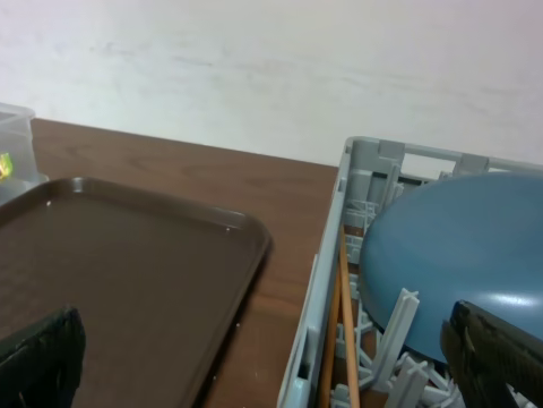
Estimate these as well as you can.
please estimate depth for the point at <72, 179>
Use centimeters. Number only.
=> 46.7
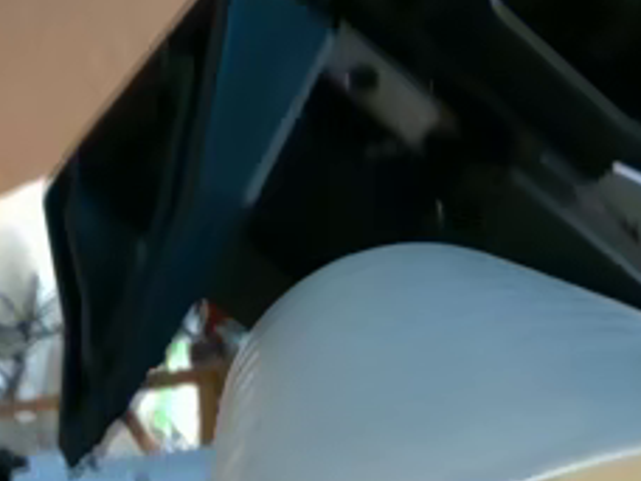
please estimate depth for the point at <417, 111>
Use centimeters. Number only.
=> 17.8
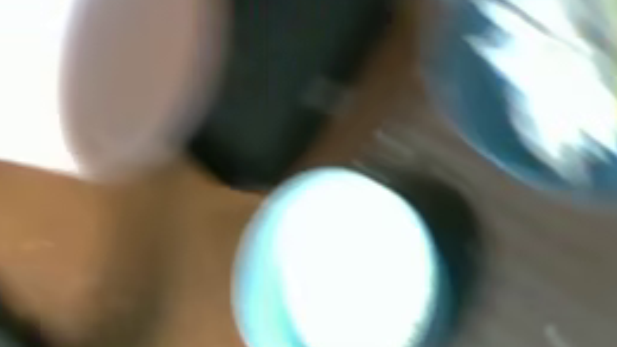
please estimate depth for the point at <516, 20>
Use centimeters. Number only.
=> 45.2
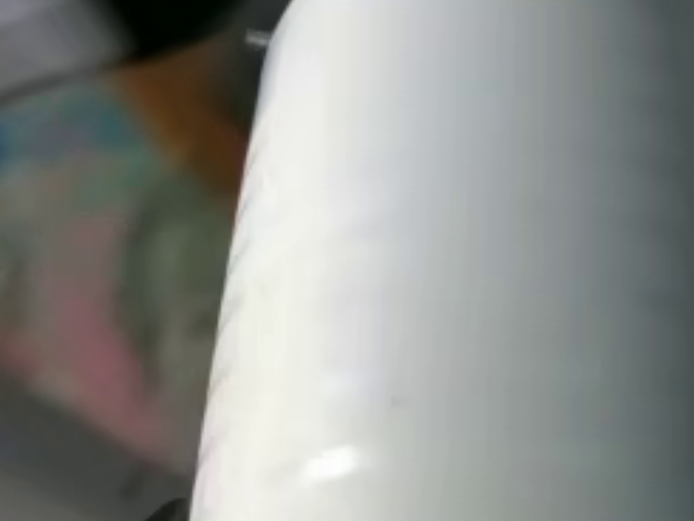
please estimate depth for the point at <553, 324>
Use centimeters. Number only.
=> 8.5
